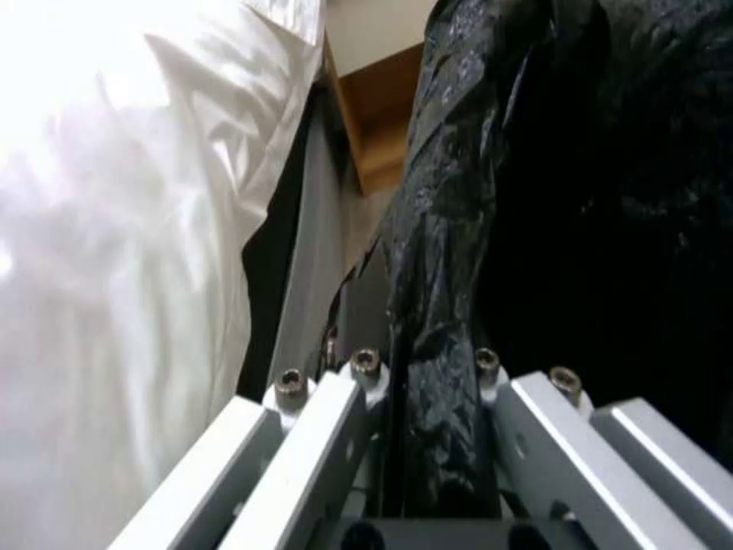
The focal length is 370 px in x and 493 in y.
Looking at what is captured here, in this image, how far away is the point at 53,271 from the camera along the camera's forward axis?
199 millimetres

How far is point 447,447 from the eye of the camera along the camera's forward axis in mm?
87

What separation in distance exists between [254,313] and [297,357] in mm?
87

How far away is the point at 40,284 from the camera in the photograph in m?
0.191

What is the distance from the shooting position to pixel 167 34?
37.1 centimetres

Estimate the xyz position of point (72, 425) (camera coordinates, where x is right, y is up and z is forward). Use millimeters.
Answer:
(-147, -58, 187)

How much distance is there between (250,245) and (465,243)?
49.5cm

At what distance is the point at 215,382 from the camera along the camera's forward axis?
301mm

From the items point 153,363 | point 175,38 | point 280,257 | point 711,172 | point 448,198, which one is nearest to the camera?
point 448,198

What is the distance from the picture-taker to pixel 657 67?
152mm

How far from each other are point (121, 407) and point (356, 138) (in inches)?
38.93

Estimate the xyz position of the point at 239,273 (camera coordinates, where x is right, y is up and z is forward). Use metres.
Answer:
(-0.126, 0.000, 0.378)

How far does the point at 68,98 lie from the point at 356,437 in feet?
0.905

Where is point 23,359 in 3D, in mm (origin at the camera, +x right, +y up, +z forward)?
(-160, -30, 175)

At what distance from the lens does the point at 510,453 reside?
0.089m

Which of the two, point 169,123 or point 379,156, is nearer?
point 169,123

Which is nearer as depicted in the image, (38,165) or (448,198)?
(448,198)

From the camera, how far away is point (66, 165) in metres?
0.225

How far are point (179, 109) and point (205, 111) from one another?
53 millimetres

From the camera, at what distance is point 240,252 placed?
38.7cm

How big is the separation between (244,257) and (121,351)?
12.33 inches

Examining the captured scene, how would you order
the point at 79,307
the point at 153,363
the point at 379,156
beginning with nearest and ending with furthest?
the point at 79,307, the point at 153,363, the point at 379,156

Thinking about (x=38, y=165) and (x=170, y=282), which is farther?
(x=170, y=282)
